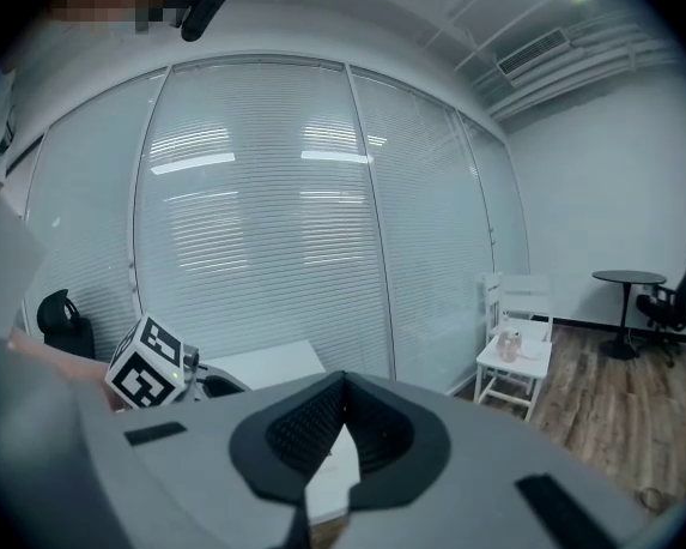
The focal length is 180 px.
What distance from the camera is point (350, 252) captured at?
77.4cm

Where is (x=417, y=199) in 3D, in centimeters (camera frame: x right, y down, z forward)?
(39.8, -41.1, 90.2)

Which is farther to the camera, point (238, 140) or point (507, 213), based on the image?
point (507, 213)

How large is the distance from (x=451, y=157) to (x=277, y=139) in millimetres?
1126

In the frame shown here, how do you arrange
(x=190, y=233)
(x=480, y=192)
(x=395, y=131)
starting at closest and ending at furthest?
1. (x=190, y=233)
2. (x=395, y=131)
3. (x=480, y=192)

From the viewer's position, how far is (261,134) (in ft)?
2.137

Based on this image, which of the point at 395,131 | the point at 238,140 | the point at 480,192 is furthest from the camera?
the point at 480,192

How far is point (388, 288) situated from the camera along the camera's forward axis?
0.825 metres

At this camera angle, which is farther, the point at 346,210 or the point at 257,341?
the point at 346,210

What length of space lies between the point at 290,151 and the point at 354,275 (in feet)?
1.996

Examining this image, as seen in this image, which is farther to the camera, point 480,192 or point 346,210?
point 480,192

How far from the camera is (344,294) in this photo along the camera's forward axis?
0.762m

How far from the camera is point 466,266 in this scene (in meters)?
1.030

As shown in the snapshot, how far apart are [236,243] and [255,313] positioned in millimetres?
270

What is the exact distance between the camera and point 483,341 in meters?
1.117

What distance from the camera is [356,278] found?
782mm

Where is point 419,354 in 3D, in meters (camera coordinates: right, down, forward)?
(0.424, 0.441, 0.896)

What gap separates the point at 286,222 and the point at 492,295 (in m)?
1.367

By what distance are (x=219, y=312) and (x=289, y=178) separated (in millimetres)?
591

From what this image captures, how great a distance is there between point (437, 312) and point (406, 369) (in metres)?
0.369

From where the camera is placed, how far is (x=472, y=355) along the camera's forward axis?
3.513ft

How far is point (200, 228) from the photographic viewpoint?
579 mm

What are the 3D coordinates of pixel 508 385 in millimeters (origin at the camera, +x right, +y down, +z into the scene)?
(1124, 745, 823)
